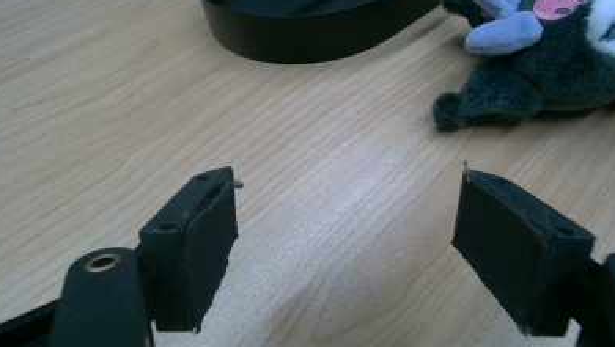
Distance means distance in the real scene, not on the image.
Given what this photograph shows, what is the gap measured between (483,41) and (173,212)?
0.470 ft

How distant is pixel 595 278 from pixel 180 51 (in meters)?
0.24

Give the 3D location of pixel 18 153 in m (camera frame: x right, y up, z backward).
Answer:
(-0.158, 0.011, -0.188)

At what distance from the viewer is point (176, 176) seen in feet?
0.54

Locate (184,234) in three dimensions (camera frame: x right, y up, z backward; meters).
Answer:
(-0.025, -0.012, -0.069)

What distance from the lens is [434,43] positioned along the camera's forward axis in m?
0.21

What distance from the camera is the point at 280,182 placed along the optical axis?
0.16 meters

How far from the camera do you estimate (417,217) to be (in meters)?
0.14

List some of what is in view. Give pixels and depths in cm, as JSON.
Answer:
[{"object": "plush toy", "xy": [546, 54], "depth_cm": 13.8}]

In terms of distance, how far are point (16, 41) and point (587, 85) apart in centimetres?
36.7

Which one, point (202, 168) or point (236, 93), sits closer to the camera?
point (202, 168)

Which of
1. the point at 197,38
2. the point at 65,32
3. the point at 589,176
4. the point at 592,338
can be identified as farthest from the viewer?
the point at 65,32

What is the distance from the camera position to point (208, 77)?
211mm

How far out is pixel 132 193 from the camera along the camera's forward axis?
16.2cm

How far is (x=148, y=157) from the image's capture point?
17.6 cm

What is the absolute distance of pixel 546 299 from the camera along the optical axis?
67 mm

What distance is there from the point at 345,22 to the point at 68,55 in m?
0.20

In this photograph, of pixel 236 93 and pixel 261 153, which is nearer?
pixel 261 153
